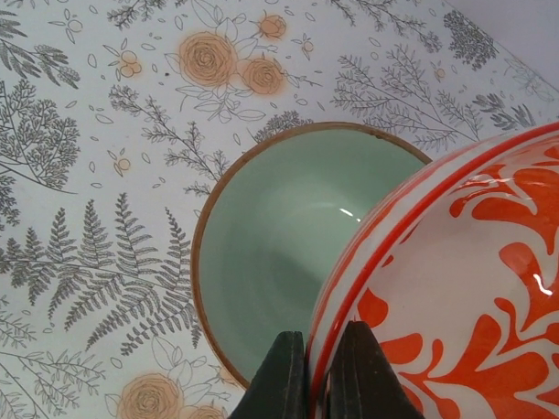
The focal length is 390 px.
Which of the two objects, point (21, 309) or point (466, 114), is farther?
point (466, 114)

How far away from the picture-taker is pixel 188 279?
27.3 cm

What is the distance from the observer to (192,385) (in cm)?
27.1

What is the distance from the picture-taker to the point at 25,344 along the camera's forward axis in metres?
0.251

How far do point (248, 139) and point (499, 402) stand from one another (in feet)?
0.719

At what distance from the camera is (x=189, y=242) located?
0.275 meters

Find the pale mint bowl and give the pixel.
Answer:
[281,228]

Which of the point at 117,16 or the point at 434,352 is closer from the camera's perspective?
the point at 434,352

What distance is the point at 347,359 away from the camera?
70 mm

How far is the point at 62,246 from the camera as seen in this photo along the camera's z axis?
0.257 m

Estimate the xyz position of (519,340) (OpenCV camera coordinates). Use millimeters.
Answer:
(83, 45, 129)

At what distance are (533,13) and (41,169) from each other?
0.381 m

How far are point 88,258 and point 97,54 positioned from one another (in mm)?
134

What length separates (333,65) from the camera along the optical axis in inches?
11.92

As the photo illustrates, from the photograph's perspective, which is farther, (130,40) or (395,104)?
(395,104)

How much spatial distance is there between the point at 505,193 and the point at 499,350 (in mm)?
55

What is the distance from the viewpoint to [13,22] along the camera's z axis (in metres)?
0.256

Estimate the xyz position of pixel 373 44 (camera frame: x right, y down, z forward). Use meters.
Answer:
(0.076, -0.133, 0.311)
